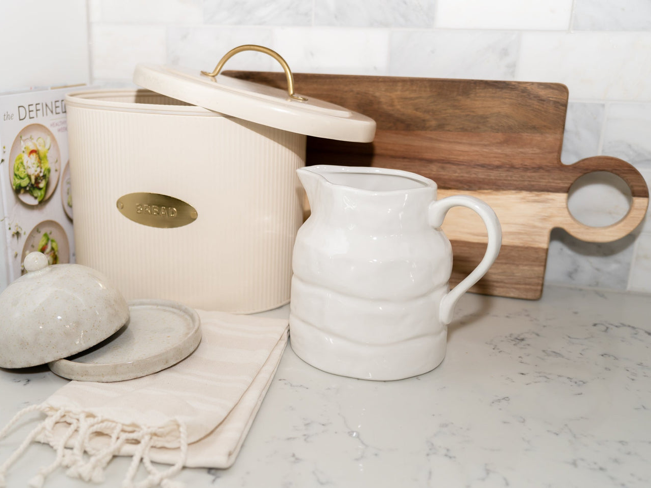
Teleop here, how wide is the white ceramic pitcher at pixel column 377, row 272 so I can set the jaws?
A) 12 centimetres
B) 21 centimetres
B
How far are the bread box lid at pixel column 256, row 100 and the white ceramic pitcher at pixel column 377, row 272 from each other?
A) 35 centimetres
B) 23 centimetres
B
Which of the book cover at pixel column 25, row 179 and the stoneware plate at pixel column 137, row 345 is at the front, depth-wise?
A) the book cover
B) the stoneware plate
B
